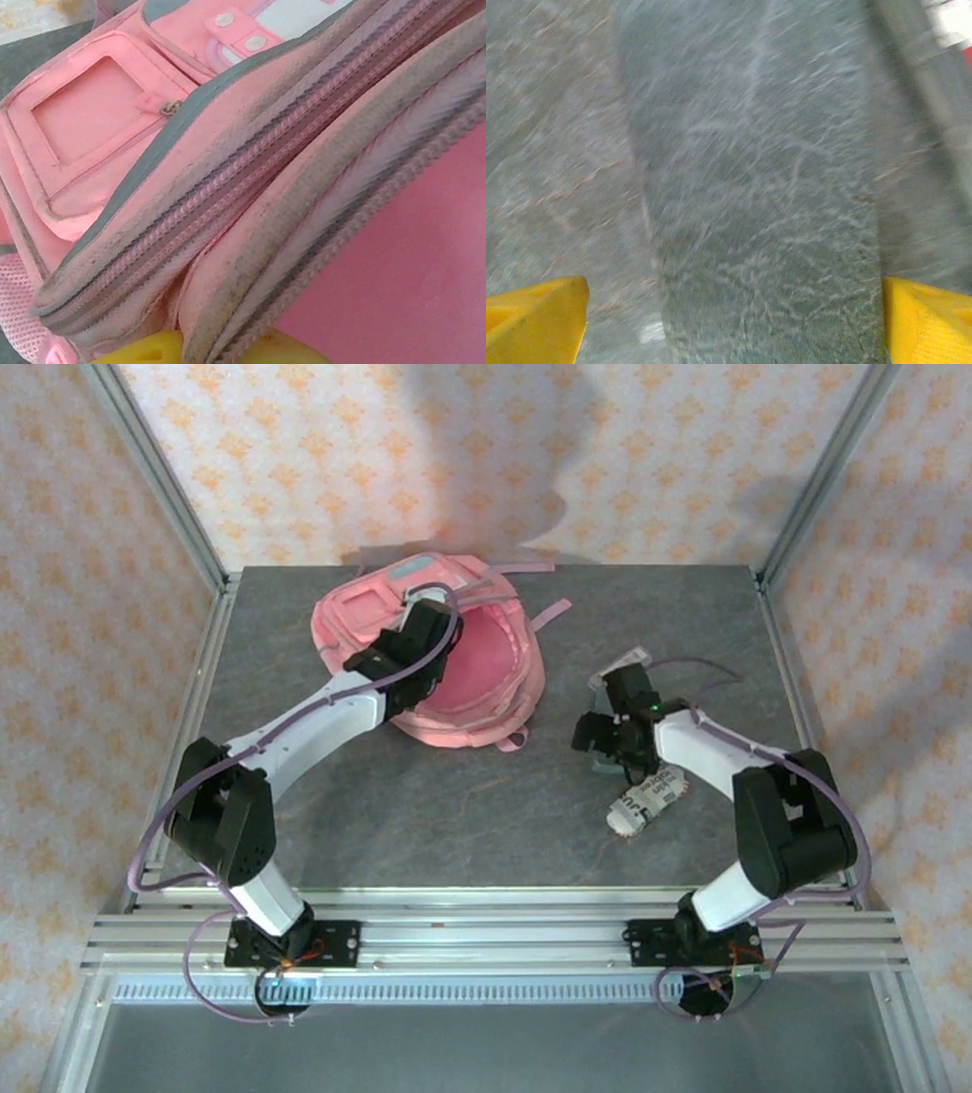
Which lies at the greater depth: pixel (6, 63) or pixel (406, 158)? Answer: pixel (6, 63)
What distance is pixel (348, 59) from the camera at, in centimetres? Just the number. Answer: 7.9
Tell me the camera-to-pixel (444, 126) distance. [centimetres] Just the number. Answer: 7.2
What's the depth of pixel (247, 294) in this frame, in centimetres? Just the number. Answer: 7.3
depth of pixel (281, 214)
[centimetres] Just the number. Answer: 7.2
